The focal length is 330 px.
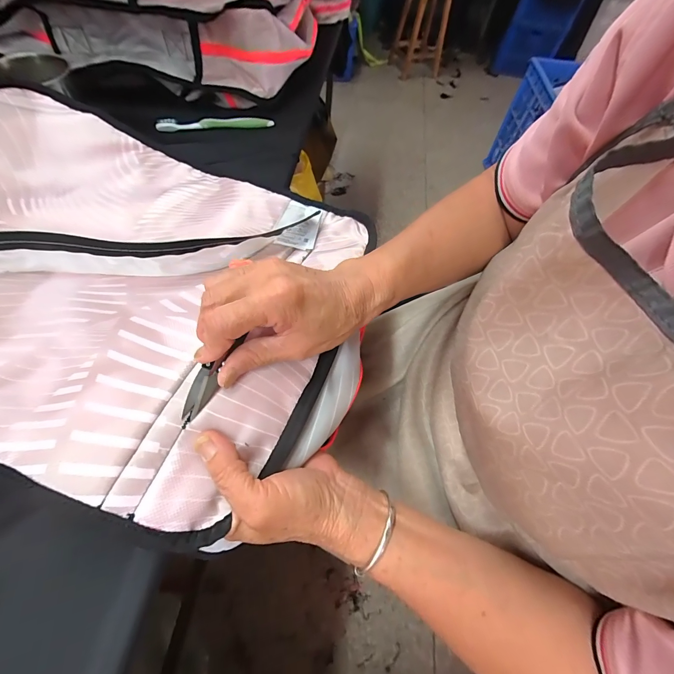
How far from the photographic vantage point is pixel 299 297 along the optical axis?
20.3 centimetres

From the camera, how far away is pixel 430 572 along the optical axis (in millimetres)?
220

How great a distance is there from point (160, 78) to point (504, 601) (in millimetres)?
765

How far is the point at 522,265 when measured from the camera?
188 millimetres

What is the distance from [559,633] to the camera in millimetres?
214

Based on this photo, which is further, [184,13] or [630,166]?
[184,13]

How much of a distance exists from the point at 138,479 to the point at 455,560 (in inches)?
8.32

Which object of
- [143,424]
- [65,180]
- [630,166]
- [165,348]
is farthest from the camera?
[65,180]

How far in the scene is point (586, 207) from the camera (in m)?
0.159

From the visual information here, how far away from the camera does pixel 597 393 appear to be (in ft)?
0.513

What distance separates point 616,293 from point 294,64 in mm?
633

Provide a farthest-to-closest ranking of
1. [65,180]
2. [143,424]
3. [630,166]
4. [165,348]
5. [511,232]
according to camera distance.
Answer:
[65,180] > [511,232] > [165,348] > [143,424] > [630,166]

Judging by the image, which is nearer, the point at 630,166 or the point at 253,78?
the point at 630,166

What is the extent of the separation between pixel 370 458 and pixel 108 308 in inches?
11.53

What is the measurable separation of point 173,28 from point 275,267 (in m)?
0.532

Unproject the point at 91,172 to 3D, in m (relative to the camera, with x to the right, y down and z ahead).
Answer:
(-0.290, -0.194, 0.370)

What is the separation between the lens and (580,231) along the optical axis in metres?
0.162

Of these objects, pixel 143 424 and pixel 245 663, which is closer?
pixel 143 424

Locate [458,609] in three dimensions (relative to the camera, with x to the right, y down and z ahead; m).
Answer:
(0.076, 0.173, 0.216)

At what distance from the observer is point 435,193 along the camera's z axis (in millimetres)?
1803

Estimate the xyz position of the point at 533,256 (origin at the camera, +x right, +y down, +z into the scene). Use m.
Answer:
(0.105, -0.043, 0.183)

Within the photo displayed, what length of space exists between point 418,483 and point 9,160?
0.556 meters

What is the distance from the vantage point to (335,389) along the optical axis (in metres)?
0.266
